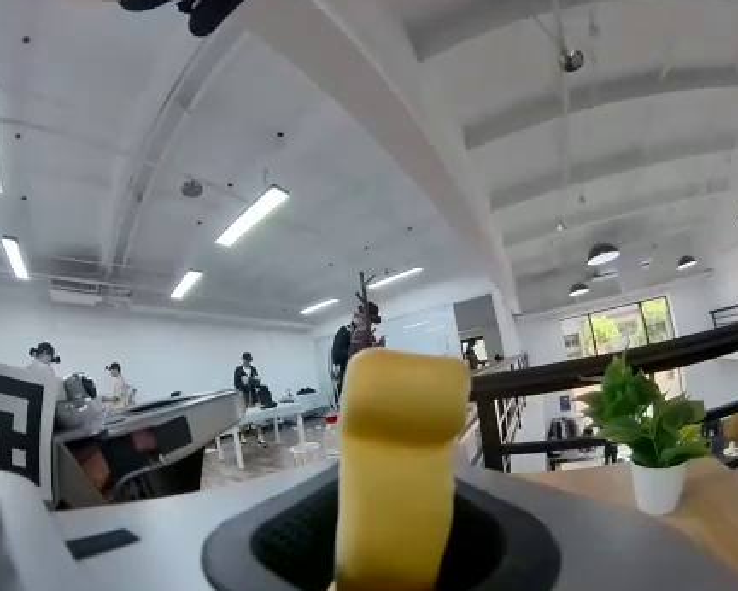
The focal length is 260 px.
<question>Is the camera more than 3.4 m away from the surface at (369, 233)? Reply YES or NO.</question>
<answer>YES</answer>
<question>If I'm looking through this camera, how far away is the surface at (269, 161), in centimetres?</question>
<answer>The surface at (269, 161) sits about 308 cm away.</answer>
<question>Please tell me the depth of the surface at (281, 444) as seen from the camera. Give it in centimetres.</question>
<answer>Approximately 413 cm.</answer>
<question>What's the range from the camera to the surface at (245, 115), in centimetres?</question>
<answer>Estimated at 240 cm.</answer>
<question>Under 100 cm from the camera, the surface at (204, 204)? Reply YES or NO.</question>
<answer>NO</answer>
